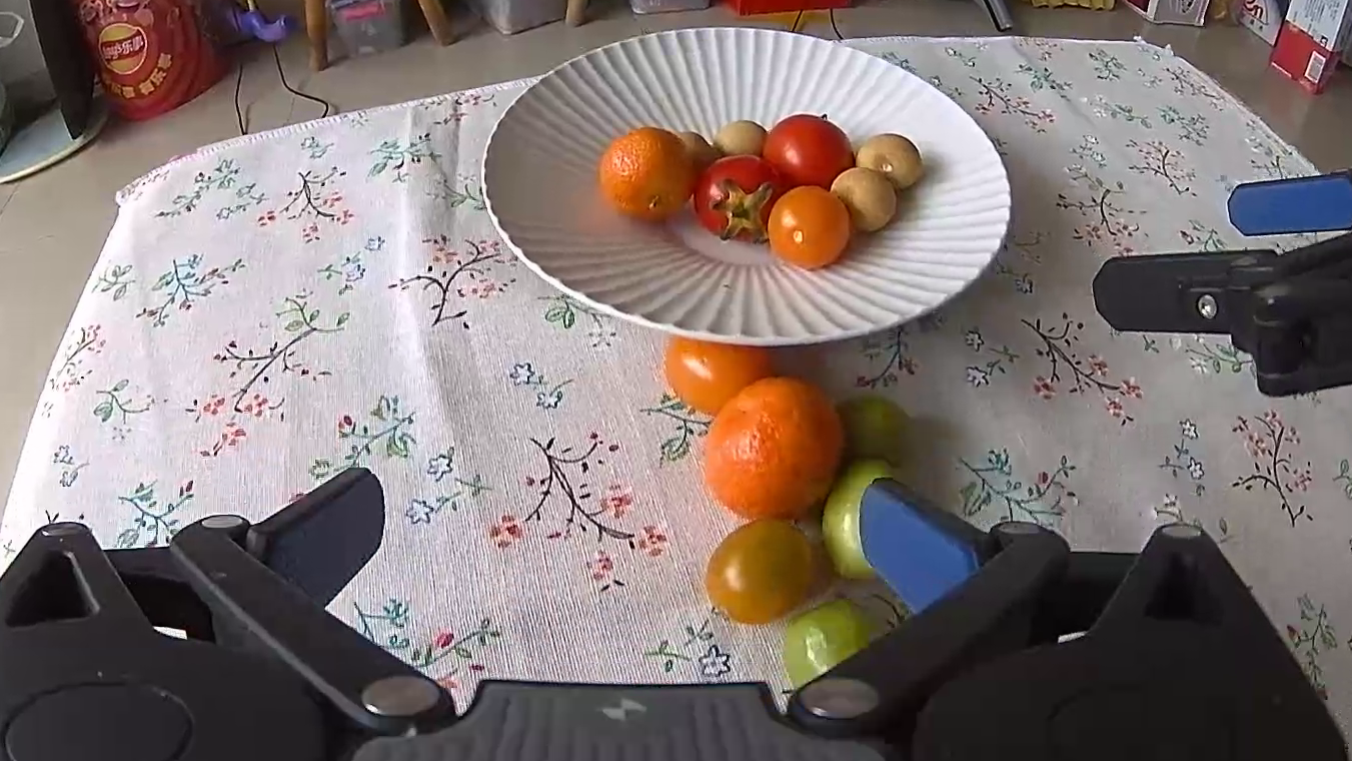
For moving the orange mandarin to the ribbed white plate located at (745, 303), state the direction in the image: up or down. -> up
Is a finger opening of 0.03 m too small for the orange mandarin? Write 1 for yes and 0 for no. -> 1
